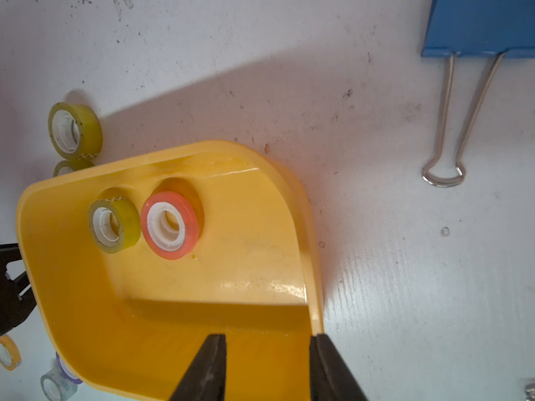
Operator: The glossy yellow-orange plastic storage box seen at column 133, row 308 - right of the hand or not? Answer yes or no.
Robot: No.
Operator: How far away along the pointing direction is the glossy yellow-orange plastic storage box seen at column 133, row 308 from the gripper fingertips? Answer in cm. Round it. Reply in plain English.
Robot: The forward offset of the glossy yellow-orange plastic storage box seen at column 133, row 308 from the gripper's fingertips along the tool axis is 13 cm.
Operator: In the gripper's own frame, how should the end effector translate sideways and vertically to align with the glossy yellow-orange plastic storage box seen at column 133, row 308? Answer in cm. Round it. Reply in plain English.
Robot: To center the glossy yellow-orange plastic storage box seen at column 133, row 308 on the tool axis, the gripper moves 15 cm to the left and 13 cm down.
